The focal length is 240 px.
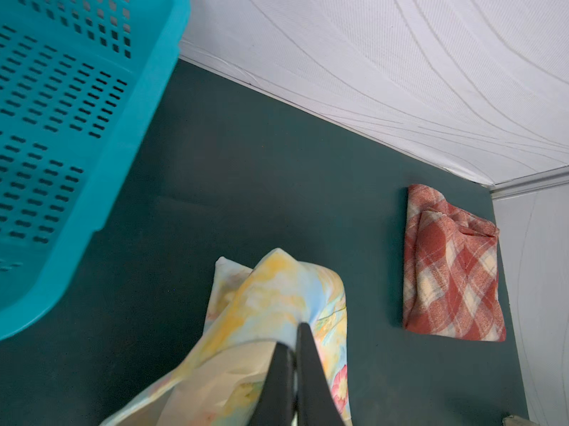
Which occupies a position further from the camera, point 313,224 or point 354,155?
point 354,155

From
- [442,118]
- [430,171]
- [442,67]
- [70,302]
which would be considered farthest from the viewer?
[430,171]

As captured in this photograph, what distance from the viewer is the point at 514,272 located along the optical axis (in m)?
0.506

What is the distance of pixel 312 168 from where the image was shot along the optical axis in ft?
1.126

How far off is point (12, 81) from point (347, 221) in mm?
386

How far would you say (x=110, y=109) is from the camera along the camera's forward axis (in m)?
0.257

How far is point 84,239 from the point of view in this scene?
14.1 centimetres

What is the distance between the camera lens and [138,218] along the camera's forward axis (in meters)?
0.246

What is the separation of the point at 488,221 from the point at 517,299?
6.83 inches

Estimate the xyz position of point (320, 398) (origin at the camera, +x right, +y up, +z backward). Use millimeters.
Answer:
(9, -44, -62)

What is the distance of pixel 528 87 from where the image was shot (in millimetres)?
299

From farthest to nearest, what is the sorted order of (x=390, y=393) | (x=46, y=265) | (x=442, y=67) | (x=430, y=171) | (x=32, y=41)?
1. (x=430, y=171)
2. (x=390, y=393)
3. (x=442, y=67)
4. (x=32, y=41)
5. (x=46, y=265)

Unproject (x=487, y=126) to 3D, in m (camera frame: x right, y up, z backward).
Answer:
(0.332, 0.133, -0.371)

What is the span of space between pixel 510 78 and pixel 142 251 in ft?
1.554

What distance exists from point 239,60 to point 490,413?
64.4 centimetres

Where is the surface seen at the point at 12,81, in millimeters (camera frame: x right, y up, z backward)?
(-250, 114, -227)

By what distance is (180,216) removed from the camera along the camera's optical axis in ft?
0.861

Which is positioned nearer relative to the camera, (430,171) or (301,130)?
(301,130)

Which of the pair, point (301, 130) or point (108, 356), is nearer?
point (108, 356)

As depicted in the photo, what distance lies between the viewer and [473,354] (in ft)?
1.328

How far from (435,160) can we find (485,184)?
0.189 m

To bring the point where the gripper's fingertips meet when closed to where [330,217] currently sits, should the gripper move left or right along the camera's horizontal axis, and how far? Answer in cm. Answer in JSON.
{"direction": "right", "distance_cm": 6.3}

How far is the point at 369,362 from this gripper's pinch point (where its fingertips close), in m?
0.284

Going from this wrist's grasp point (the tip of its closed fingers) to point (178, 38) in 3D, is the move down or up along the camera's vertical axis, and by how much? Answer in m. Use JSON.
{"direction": "up", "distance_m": 0.180}

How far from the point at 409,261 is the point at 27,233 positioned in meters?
0.449

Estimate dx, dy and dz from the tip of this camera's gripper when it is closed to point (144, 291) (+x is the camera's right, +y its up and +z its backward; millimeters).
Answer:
(-137, -22, -141)

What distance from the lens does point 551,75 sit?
280 mm
